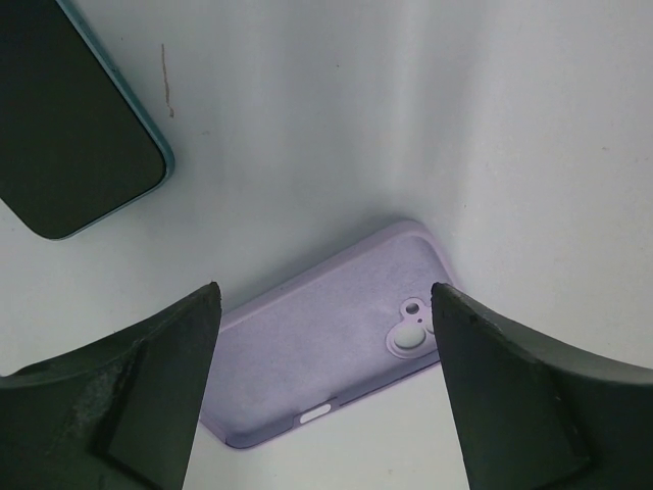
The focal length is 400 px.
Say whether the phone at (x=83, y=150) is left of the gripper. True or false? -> True.
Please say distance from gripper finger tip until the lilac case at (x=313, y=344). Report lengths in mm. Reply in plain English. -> Around 56mm, I'd say.
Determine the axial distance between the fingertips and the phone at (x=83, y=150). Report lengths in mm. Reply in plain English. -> 39mm from the fingertips.
